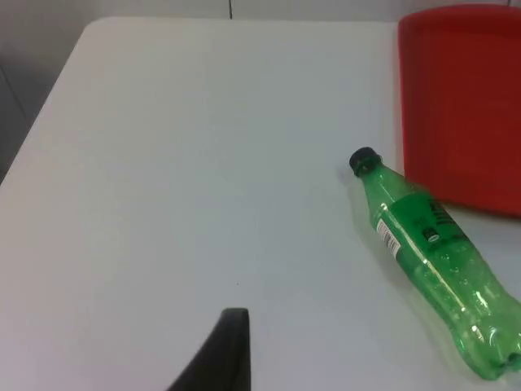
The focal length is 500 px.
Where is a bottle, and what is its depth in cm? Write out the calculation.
Position in the image: (436, 256)
Endpoints: (410, 279), (468, 239)
Apparent size = √((468 - 410)² + (279 - 239)²) = 70 px
Real size ≈ 5.8 cm
Depth = focal length · real size / apparent size = 500 · 5.8 / 70 = 41.4 cm
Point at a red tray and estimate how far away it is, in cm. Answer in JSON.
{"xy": [460, 50], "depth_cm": 68.4}
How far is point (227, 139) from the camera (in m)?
0.582
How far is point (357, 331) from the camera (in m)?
0.426
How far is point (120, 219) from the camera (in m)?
0.508
